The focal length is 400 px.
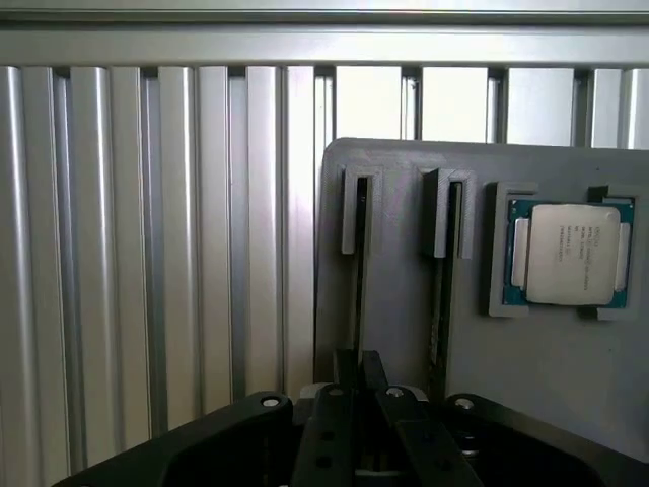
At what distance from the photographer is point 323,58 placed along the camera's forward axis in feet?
0.596

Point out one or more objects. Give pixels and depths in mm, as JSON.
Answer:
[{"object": "grey holder", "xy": [406, 255], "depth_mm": 177}, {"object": "processor", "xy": [570, 255], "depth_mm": 163}, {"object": "ram", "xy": [360, 274], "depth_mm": 167}]

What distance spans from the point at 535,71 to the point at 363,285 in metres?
0.127

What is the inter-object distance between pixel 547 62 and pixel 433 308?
0.409 feet

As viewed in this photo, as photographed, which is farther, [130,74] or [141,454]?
[130,74]

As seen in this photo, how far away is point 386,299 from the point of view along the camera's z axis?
17.9cm

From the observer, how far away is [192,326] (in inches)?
7.42

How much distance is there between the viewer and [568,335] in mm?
180

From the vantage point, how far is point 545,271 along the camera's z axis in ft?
0.537

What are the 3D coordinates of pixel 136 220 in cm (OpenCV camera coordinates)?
(-8.8, -1.3, 18.7)

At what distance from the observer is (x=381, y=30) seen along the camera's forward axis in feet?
0.597

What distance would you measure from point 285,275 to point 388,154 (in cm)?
7.2

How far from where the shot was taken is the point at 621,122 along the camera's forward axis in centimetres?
18.4

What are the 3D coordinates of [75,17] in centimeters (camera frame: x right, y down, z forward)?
(-11.4, -10.6, 18.2)

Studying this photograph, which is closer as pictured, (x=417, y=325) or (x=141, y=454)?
(x=141, y=454)

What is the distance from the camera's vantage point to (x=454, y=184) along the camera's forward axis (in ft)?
0.504

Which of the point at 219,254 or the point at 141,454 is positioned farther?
the point at 219,254
